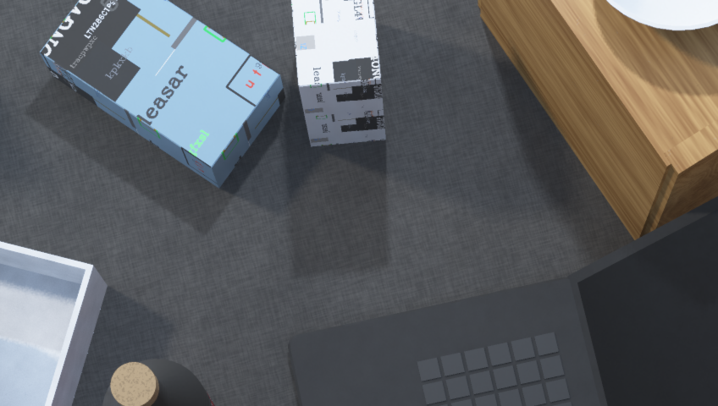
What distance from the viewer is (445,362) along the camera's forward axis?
1715mm

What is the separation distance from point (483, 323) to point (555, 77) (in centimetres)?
20.5

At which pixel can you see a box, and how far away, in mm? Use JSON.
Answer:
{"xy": [167, 79], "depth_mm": 1728}

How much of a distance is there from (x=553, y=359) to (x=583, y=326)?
36 mm

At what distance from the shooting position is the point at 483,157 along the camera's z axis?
5.805 feet

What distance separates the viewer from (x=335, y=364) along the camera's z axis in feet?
5.640

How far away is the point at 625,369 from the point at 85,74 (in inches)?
19.14

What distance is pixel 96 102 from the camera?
5.829ft

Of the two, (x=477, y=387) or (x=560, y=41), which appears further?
(x=477, y=387)

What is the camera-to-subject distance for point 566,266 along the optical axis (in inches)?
68.68

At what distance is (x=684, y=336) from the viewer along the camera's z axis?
5.280ft

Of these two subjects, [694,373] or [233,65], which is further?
[233,65]

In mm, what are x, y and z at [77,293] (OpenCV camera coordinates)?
(-227, 73, 1750)

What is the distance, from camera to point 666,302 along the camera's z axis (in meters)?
1.625

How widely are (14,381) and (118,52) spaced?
10.86 inches

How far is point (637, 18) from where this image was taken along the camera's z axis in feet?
4.925

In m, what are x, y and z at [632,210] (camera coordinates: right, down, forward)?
(0.214, 0.006, 1.692)
